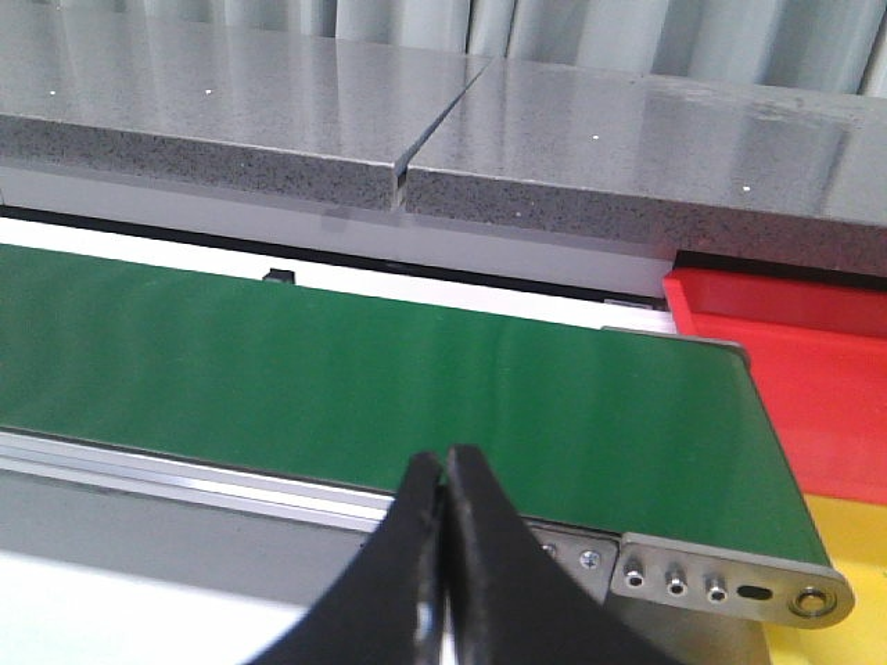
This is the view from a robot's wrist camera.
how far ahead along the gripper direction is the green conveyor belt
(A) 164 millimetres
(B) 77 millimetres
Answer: (A)
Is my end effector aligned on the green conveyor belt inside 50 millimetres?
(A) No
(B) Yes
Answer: (A)
